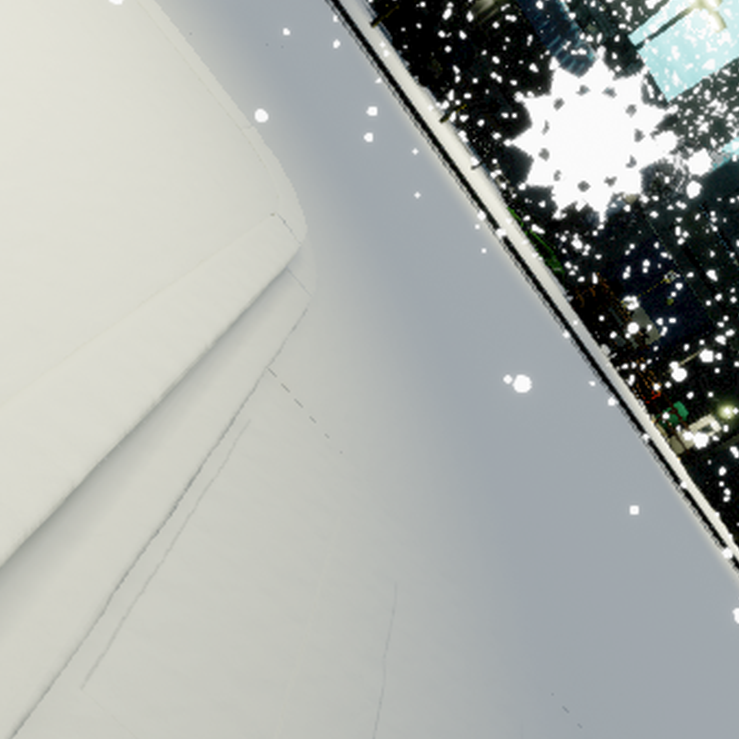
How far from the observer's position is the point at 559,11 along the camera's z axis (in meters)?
34.8

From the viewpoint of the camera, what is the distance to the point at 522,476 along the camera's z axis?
836 centimetres

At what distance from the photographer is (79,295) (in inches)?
124

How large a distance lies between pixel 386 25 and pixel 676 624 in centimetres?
2960

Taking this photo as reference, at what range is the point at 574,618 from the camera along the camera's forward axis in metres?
7.00

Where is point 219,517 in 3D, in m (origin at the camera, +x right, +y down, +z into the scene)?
(-0.70, 0.70, 3.52)

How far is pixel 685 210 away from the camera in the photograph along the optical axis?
1259 inches

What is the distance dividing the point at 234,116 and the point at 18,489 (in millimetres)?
4522

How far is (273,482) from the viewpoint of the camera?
4042mm

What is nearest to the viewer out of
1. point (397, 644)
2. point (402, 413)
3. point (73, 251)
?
point (73, 251)

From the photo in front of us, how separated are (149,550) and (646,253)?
113ft

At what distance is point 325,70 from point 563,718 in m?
11.4

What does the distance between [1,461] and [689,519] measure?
2296 cm

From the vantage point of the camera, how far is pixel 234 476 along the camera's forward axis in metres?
3.78

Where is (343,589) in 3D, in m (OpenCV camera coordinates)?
(-0.12, 1.21, 4.01)

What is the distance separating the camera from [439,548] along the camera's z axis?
17.5 ft

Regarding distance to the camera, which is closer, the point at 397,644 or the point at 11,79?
the point at 11,79

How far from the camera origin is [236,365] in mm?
4241

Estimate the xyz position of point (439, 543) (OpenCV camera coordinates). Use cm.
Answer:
(56, 131, 537)

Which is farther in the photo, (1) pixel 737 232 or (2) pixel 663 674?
(1) pixel 737 232

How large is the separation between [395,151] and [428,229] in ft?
9.60

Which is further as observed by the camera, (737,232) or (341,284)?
(737,232)

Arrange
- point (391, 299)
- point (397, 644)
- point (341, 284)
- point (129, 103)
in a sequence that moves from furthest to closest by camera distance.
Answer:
1. point (391, 299)
2. point (341, 284)
3. point (129, 103)
4. point (397, 644)
